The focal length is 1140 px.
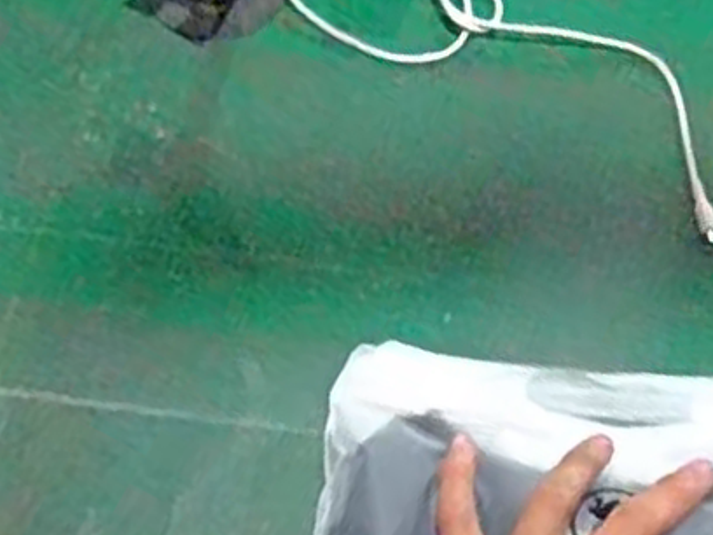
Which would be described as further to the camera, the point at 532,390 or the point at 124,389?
the point at 124,389

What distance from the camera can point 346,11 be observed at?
2.194ft

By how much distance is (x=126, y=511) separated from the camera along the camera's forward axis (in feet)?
1.810

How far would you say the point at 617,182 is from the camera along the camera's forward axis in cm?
61.3

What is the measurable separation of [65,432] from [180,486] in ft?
0.208

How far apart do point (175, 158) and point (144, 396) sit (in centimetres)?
13.8

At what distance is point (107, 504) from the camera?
21.80 inches

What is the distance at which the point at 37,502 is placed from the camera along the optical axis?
1.822ft

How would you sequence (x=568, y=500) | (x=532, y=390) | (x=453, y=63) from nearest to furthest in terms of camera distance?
(x=568, y=500) → (x=532, y=390) → (x=453, y=63)

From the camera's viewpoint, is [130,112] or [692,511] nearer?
[692,511]

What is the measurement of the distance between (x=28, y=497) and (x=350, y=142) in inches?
9.63

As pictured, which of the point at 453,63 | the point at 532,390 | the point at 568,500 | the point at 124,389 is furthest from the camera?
the point at 453,63

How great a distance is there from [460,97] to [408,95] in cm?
3.0

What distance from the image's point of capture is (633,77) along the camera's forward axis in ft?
2.078

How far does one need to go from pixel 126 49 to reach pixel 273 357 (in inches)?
8.33

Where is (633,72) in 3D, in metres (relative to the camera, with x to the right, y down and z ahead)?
(0.158, -0.111, 0.635)

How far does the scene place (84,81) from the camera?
66.6cm

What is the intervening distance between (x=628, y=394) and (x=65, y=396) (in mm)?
275

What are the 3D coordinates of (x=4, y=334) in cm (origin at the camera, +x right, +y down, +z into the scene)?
(-17.6, 3.4, 59.6)

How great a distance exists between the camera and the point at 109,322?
59.5cm

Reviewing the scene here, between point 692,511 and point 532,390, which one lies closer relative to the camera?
point 692,511

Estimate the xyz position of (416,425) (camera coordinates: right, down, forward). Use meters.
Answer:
(0.026, 0.068, 0.489)

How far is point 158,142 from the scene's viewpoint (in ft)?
2.109
